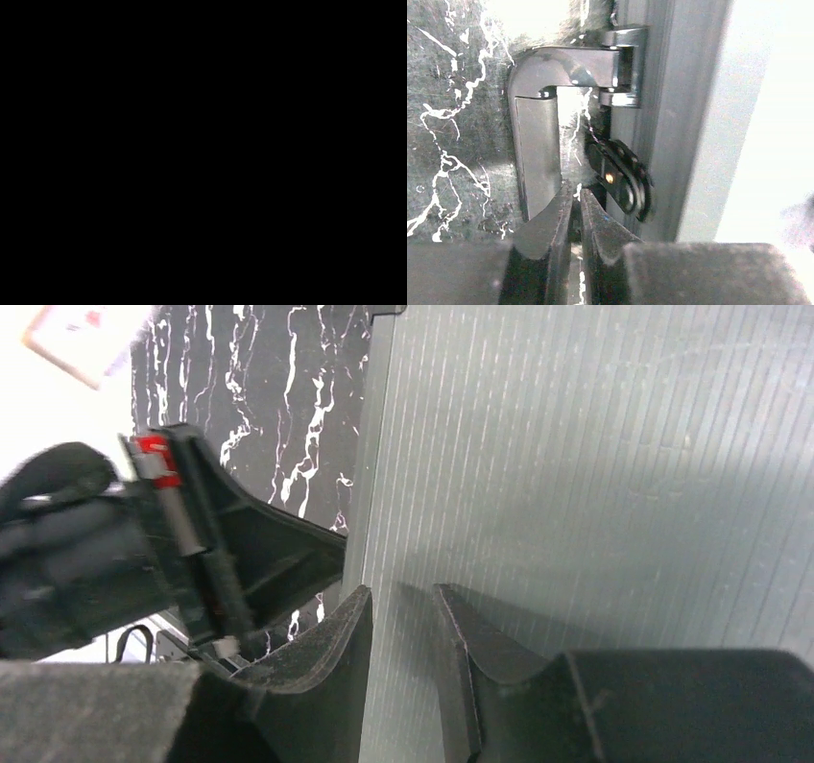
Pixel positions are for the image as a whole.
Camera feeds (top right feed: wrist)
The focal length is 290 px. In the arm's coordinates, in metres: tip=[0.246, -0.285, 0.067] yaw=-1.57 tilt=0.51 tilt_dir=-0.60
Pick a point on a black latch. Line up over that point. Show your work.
Black latch: at (623, 179)
Spot straight below the gripper: (563, 172)
Error right in the picture ≈ 0.024 m
Error up in the picture ≈ 0.008 m (as if seen from straight overhead; perspective puts the point's pixel below the landing spot)
Picture right, in the arm's axes = (cos(yaw), sin(yaw)) = (cos(-1.57), sin(-1.57)) = (0.001, -1.000)
Picture up, in the arm's axes = (-sin(yaw), cos(yaw)) = (1.000, 0.001)
Move = error right · picture right + error up · picture up = 0.024 · (0.001, -1.000) + 0.008 · (1.000, 0.001) = (0.008, -0.024) m
Goal = tip + move = (0.246, -0.285) + (0.008, -0.024) = (0.254, -0.309) m
Distance to move = √(0.008² + (-0.024)²) = 0.025 m
Lined up already (within 0.02 m)? 0.025 ≥ 0.02, so no
